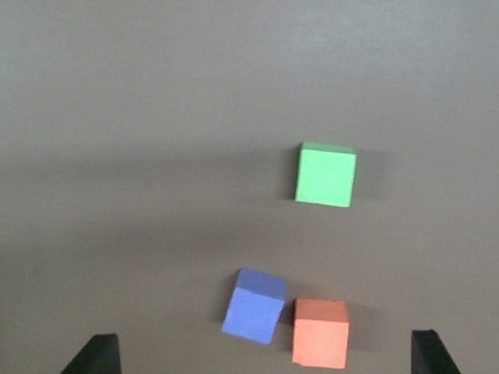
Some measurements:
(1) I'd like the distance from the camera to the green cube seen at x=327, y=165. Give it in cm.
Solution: ~54.5 centimeters.
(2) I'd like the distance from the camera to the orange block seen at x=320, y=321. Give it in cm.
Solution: ~57.9 centimeters.
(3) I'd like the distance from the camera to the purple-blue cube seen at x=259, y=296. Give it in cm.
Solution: ~56.8 centimeters.
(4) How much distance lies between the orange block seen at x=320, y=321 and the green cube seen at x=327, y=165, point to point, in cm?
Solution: ~18.6 centimeters.
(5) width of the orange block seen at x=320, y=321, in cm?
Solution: ~6.3 centimeters.
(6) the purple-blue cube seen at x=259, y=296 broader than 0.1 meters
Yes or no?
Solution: No.
